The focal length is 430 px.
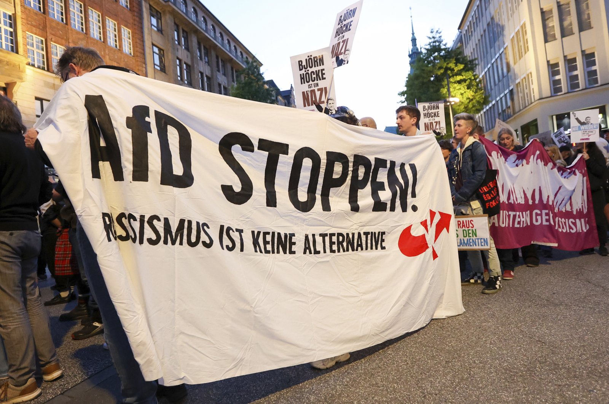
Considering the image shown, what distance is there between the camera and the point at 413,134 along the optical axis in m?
5.10

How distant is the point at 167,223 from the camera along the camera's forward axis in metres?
2.41

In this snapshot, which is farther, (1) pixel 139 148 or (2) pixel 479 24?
(2) pixel 479 24

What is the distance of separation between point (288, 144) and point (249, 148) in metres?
0.33

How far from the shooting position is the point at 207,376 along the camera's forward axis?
94.8 inches

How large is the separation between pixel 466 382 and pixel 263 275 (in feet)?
4.85

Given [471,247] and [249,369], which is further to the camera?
[471,247]

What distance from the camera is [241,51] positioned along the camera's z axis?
173ft

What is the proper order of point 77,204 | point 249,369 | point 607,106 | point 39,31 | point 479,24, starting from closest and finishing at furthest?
point 77,204, point 249,369, point 39,31, point 607,106, point 479,24

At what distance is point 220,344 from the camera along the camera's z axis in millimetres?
2475

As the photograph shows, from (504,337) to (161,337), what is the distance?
2.73 metres

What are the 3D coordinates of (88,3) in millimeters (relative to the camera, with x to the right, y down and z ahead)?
(-13042, -11964, 26078)

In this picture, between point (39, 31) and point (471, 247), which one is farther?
point (39, 31)

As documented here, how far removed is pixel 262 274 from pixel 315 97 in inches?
204

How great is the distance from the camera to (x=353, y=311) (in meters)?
3.18

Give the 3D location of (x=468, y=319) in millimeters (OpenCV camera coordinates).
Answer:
(1550, 1111, 4082)

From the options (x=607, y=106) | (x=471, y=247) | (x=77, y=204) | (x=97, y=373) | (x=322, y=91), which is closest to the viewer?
(x=77, y=204)

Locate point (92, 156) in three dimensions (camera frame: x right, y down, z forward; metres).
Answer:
(-1.10, -0.24, 2.25)

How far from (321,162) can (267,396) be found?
65.3 inches

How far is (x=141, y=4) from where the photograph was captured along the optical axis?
1236 inches

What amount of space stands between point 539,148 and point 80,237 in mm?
6683

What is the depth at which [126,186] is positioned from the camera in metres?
2.32

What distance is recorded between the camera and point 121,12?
2920 cm
